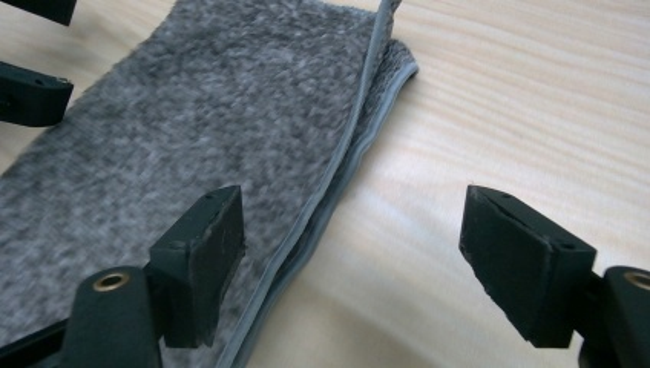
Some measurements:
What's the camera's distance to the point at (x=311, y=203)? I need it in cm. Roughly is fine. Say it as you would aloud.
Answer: fourteen centimetres
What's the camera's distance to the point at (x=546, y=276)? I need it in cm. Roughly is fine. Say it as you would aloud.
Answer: seven centimetres
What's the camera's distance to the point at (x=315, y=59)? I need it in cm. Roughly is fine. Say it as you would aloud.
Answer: seventeen centimetres
